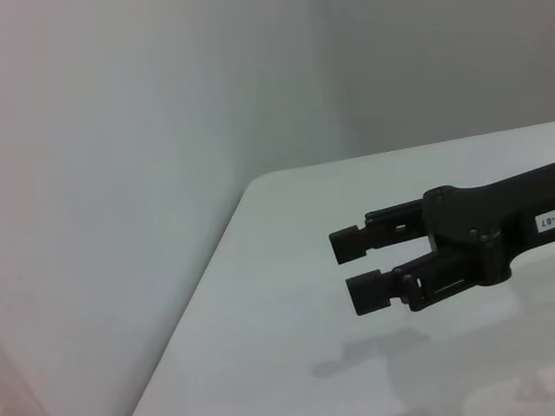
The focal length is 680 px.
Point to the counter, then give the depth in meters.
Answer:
[297,397], 0.404 meters

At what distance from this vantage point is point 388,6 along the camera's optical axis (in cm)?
84.8

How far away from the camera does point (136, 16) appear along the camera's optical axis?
51.0cm

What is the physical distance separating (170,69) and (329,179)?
17.3 centimetres

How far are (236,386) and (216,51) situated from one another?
32.8cm

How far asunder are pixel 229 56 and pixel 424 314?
337 mm

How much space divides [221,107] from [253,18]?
0.452 feet

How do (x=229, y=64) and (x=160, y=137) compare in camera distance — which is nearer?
(x=160, y=137)

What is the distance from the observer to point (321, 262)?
514mm

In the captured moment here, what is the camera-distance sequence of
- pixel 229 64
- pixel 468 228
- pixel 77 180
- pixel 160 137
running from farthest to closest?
pixel 229 64 > pixel 160 137 > pixel 77 180 > pixel 468 228

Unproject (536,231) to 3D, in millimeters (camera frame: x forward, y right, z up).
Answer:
(319, 120, -11)

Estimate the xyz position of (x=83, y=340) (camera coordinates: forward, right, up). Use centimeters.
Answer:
(42.5, -12.0, -8.2)

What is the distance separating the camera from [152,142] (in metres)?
0.516

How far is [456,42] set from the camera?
2.841 ft

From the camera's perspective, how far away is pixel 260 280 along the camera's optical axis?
1.702ft

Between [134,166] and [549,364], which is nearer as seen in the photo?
[549,364]

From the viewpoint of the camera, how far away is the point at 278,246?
1.809ft

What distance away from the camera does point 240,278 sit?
53.0 cm
